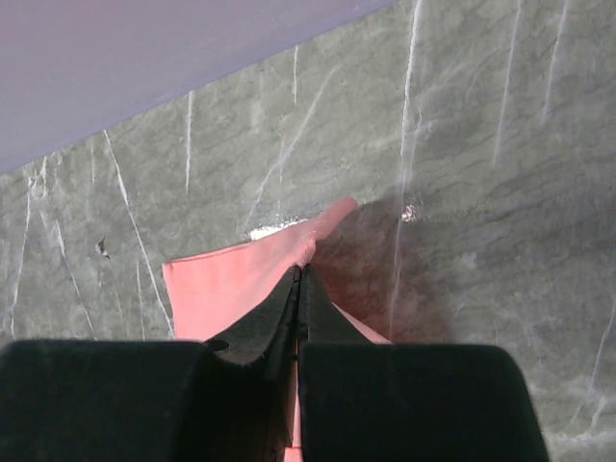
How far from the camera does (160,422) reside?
3.0 cm

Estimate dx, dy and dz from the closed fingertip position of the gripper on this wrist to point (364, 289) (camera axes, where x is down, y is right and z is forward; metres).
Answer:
(0.015, 0.032, 0.063)

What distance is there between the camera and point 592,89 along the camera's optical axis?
155 mm

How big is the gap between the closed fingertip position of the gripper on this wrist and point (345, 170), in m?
0.080

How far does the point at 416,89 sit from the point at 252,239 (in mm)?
130

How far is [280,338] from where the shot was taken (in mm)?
82

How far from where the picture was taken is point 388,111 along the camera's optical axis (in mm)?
193

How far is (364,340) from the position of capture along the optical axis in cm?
7.9

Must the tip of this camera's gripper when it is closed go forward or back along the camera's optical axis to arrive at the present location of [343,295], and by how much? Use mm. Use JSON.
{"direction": "forward", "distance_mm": 69}

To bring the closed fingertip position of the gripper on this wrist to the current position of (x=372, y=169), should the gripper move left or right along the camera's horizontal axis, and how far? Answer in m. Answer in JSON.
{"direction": "right", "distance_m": 0.035}

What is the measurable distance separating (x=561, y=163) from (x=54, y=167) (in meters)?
0.371

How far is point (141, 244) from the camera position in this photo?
289mm

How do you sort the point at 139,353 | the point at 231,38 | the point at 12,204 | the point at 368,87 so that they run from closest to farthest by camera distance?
the point at 139,353, the point at 368,87, the point at 231,38, the point at 12,204

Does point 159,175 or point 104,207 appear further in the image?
point 104,207

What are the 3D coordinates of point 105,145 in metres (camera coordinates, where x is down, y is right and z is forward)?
(-0.065, -0.164, 0.292)

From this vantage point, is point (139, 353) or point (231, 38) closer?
point (139, 353)

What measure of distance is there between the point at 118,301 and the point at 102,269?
31 mm

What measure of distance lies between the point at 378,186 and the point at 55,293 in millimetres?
325

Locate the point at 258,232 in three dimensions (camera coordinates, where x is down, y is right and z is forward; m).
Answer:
(0.002, -0.036, 0.239)

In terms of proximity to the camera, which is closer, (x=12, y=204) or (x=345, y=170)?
(x=345, y=170)

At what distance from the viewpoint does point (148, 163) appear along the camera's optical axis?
0.273 meters

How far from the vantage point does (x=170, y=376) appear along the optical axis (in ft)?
0.105

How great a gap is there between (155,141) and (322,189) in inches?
5.32

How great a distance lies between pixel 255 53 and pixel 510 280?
0.611ft

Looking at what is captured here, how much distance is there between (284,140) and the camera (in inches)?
8.73

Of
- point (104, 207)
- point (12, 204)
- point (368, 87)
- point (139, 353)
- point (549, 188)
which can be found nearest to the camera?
point (139, 353)

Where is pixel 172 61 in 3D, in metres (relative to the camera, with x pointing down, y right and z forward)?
(-0.103, -0.088, 0.230)
